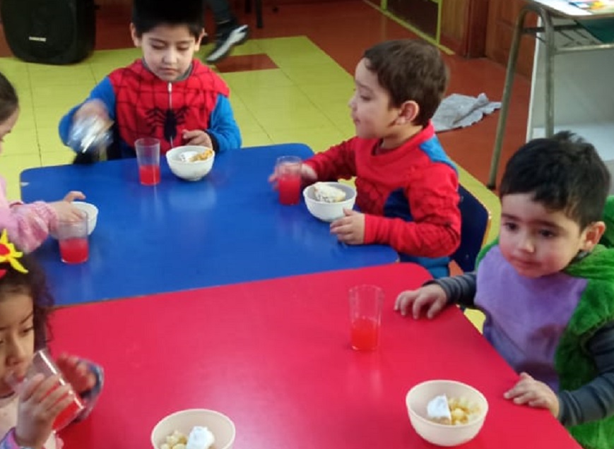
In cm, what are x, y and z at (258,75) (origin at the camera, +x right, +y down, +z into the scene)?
(-31, -97, 561)

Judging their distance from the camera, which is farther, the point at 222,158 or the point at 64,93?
the point at 64,93

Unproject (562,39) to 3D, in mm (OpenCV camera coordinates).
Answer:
(1127, -820, 3858)

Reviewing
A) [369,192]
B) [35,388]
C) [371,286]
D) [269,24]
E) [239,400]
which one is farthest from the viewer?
[269,24]

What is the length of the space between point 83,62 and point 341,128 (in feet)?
6.79

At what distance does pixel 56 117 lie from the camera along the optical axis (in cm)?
488

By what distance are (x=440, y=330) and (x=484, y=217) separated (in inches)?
22.7

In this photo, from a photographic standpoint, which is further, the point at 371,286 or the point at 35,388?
the point at 371,286

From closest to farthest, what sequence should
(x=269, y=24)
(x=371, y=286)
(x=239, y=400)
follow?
(x=239, y=400) → (x=371, y=286) → (x=269, y=24)

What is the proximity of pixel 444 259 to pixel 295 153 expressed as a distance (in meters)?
0.59

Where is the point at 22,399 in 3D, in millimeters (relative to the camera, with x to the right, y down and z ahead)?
(-382, 234, 1152)

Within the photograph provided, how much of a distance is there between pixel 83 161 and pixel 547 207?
1.40 m

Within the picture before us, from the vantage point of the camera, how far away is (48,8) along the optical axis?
5.68 meters

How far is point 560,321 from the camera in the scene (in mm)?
1608

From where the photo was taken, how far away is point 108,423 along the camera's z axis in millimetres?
1357

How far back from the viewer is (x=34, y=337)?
52.3 inches

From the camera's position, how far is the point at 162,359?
4.99ft

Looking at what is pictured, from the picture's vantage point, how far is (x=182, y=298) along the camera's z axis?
171 centimetres

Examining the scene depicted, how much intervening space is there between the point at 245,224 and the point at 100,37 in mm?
4684

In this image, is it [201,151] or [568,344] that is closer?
[568,344]

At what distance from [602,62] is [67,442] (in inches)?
132

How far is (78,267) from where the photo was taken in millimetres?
1867

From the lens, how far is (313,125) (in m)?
4.81
